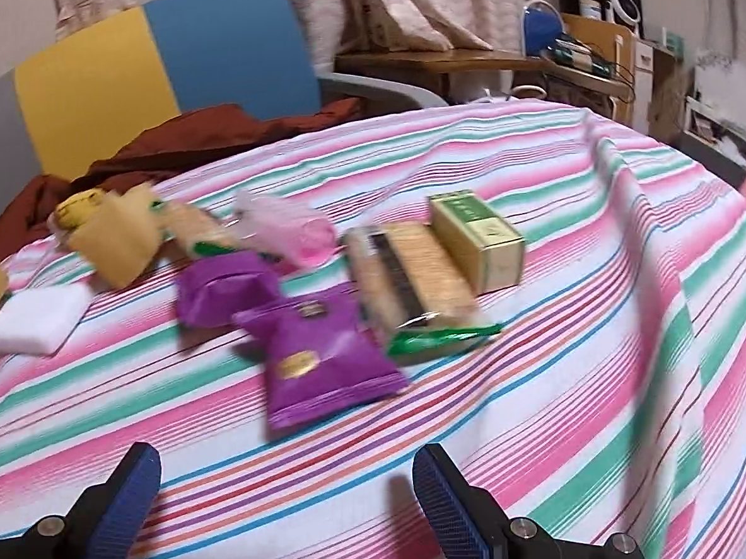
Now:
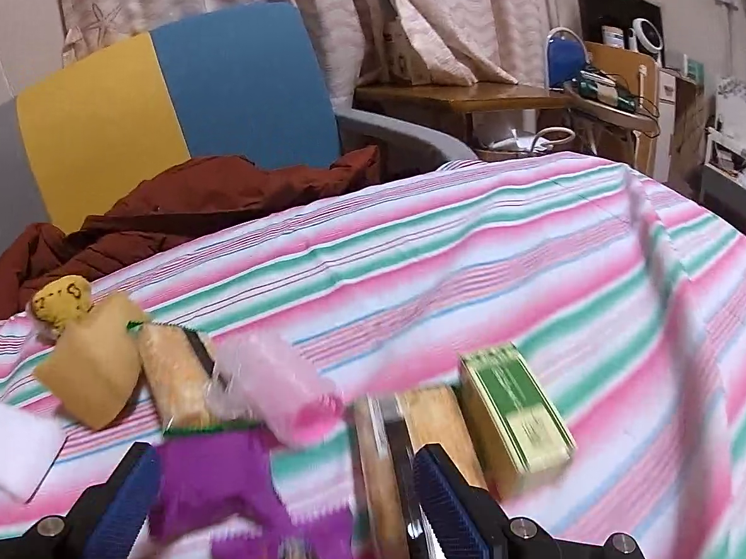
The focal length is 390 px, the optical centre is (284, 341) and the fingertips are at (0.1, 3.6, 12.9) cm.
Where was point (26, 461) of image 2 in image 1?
[54, 320]
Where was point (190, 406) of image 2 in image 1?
[211, 237]
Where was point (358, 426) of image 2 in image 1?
[350, 246]
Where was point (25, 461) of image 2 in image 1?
[53, 319]
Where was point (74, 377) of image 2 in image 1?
[104, 241]
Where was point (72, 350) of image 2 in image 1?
[105, 216]
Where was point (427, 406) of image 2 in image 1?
[404, 228]
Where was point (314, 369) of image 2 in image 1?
[311, 208]
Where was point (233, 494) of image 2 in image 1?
[252, 281]
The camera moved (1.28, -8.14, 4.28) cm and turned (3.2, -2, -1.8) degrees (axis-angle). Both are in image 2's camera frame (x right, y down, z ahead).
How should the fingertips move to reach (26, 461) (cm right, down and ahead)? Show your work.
Match in image 1: (54, 320)
Lens distortion: too large to triangulate
Estimated depth ~ 18.9 cm
Right of the camera ~ -15.5 cm
Down from the camera ~ 7.2 cm
From the fingertips = (right, down, depth) - fingertips = (-15.5, 7.2, 18.9) - (0.1, 3.6, 12.9) = (-15.6, 3.6, 6.0) cm
Would closing now pinch that exact spot? no
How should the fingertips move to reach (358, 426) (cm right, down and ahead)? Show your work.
Match in image 1: (350, 246)
Lens distortion: small
With the camera's turn undone = (350, 246) rotated by (-3.2, 2, 1.8) degrees = (366, 271)
Shift in y = 271 - 426 = -155 px
Pixels from centre = 271 - 341 = -70 px
Depth = (focal length * move down - pixels from centre * move ahead) / shift = (390 * (-8.14) - (-70) * 4.28) / (-155) = (-3174.6 - (-299.6)) / (-155) = -2875 / (-155) = 18.5 cm
Right of the camera ~ 3.6 cm
Down from the camera ~ 4.2 cm
From the fingertips = (right, down, depth) - fingertips = (3.6, 4.2, 18.5) - (0.1, 3.6, 12.9) = (3.5, 0.6, 5.6) cm
Would closing now pinch that exact spot? no
